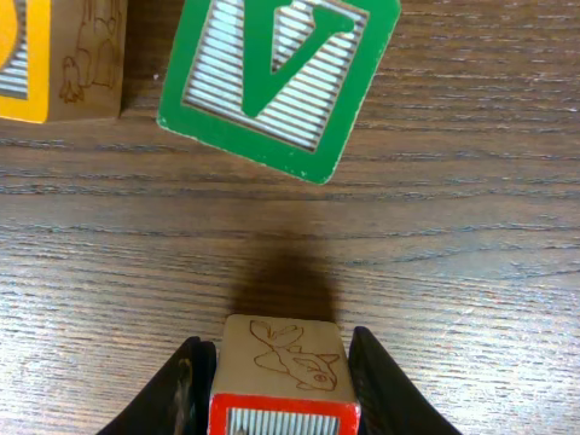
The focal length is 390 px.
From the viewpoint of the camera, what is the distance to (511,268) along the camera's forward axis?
4.04 inches

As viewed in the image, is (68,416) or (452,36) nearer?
(452,36)

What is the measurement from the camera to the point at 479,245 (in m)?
0.101

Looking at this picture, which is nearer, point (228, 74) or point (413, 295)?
point (228, 74)

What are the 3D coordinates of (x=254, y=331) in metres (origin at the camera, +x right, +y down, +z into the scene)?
(-0.009, 0.028, 0.096)

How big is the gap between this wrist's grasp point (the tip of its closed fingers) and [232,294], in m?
0.018

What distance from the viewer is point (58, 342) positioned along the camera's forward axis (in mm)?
105

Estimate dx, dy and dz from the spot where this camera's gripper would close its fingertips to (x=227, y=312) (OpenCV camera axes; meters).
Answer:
(-0.010, -0.009, 0.009)

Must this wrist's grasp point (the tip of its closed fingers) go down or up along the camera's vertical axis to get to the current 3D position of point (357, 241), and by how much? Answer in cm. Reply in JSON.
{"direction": "up", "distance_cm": 2.8}

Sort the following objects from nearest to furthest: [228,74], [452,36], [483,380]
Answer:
[228,74] < [452,36] < [483,380]

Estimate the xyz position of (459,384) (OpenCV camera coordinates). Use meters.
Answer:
(0.047, 0.047, 0.111)

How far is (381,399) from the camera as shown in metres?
0.072

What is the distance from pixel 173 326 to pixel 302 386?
0.143 feet

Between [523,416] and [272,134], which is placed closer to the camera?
[272,134]

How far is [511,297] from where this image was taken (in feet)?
0.344

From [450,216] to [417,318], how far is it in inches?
1.11

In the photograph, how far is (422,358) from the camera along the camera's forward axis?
0.357ft

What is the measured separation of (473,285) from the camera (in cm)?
10.4

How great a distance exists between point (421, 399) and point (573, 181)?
0.220 ft

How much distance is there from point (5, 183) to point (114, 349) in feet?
0.171

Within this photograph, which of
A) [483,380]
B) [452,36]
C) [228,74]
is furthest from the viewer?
[483,380]

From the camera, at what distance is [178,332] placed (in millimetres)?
105

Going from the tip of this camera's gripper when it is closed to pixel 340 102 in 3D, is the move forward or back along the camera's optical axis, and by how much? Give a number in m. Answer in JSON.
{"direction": "back", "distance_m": 0.034}

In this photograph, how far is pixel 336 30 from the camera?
0.192 feet

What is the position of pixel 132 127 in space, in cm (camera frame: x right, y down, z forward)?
(-3.8, -2.1, 9.1)
